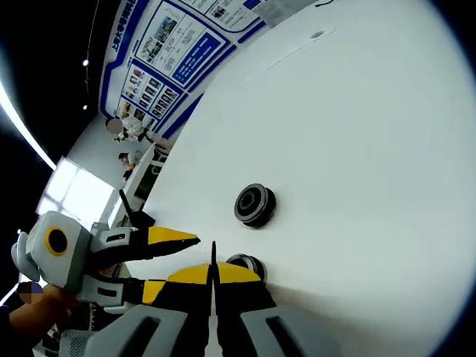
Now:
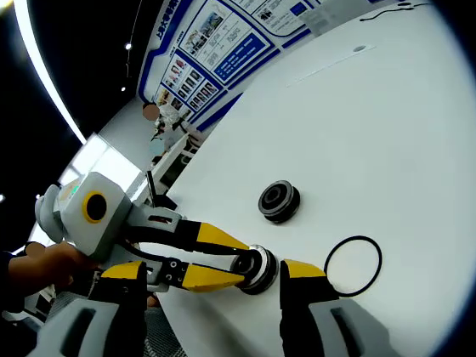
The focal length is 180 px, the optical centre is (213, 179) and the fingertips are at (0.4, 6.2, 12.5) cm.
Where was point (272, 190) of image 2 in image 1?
[246, 196]
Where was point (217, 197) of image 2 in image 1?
[192, 207]
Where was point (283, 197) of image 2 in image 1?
[258, 201]
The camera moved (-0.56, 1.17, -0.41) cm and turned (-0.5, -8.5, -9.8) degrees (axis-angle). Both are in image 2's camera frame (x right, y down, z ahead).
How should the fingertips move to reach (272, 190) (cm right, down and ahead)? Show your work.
Match in image 1: (246, 196)
Lens distortion: small
With the camera's turn undone = (246, 196) rotated by (0.5, 8.5, 9.8) degrees = (271, 203)
Shift in y = 203 - 190 = 13 px
Pixels from centre = 203 - 179 = 24 px
Depth = (focal length · move down - pixels from centre · move ahead) / shift = (180 · 1.17 - 24 · (-0.41)) / 13 = (210.6 - (-9.84)) / 13 = 220.44 / 13 = 17.0 cm
Right of the camera ≈ 5.8 cm
Down from the camera ≈ 1.1 cm
Offset = (right, down, depth) - fingertips = (5.8, 1.1, 17.0) - (0.4, 6.2, 12.5) = (5.4, -5.1, 4.5) cm
Would closing now pinch that exact spot? no
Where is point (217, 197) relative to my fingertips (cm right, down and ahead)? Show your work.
Match in image 1: (192, 207)
Lens distortion: small
With the camera's turn undone = (192, 207) rotated by (0.5, 8.5, 9.8) degrees = (214, 204)
Shift in y = 204 - 197 = 7 px, too small to triangulate
Estimated depth ≈ 32.0 cm
Right of the camera = (x - centre x) · depth / focal length = (217 - 213) · 32.0 / 180 = 0.7 cm
Down from the camera = (y - centre y) · depth / focal length = (197 - 179) · 32.0 / 180 = 3.2 cm
Offset = (right, down, depth) - fingertips = (0.7, 3.2, 32.0) - (0.4, 6.2, 12.5) = (0.3, -3.0, 19.5) cm
Would closing now pinch that exact spot? no
